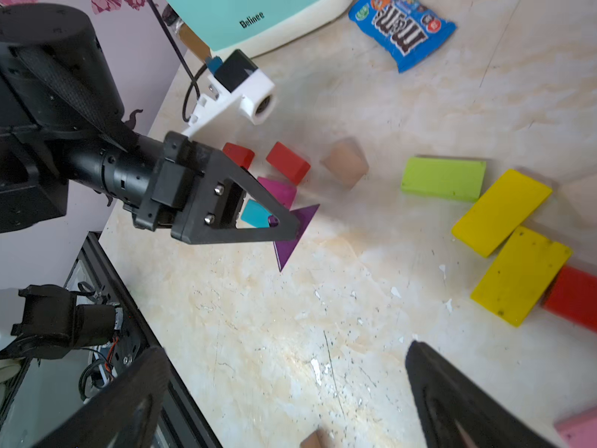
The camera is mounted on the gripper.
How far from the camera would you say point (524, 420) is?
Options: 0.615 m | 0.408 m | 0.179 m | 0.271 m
0.179 m
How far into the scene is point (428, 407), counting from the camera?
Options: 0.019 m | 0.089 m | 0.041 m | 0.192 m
0.089 m
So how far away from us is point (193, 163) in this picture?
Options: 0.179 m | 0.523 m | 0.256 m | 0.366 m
0.179 m
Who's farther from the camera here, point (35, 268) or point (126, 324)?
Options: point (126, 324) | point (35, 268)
point (35, 268)
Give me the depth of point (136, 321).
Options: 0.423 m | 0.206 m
0.423 m
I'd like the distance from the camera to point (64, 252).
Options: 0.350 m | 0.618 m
0.618 m
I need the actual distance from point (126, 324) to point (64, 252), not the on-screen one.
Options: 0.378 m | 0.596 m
0.378 m
